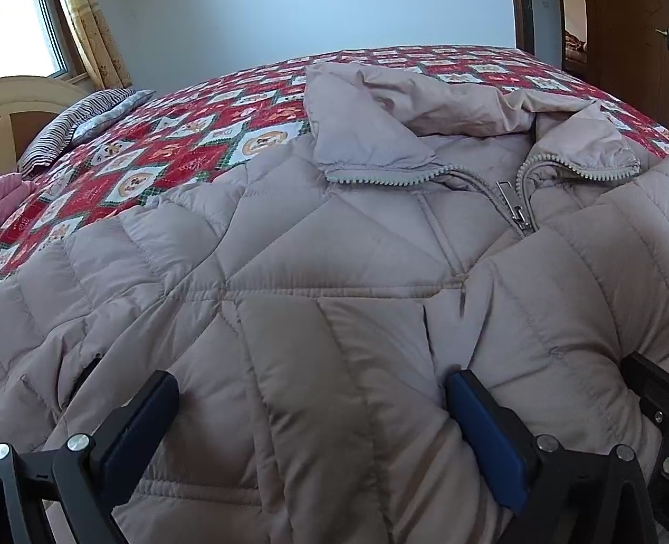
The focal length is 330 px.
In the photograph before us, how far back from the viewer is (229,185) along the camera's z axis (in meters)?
0.213

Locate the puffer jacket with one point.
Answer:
[318,296]

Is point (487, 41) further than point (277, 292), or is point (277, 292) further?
point (487, 41)

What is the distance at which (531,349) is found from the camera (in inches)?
3.80

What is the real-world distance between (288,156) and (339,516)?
8.79 inches

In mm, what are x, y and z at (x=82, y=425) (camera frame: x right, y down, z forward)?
(-100, 61, 90)

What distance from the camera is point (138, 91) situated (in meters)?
1.109

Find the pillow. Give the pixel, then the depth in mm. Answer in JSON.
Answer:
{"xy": [77, 118], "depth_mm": 842}

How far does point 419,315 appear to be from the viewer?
0.381ft

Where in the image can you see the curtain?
(91,16)

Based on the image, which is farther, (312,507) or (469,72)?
(469,72)

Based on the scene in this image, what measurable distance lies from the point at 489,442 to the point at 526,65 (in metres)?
0.852

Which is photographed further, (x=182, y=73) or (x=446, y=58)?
(x=182, y=73)

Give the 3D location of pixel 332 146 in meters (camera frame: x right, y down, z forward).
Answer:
(0.000, -0.070, 0.172)

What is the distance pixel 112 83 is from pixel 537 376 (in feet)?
6.443

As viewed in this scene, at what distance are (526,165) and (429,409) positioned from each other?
6.93 inches

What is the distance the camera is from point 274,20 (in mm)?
1526

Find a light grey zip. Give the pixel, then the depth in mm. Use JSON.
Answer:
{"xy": [515, 209], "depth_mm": 167}

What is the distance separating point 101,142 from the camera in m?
0.713

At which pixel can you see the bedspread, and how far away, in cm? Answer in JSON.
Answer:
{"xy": [181, 153], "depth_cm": 40.3}

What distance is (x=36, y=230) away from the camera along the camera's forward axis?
347 millimetres

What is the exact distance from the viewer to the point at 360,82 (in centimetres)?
21.4
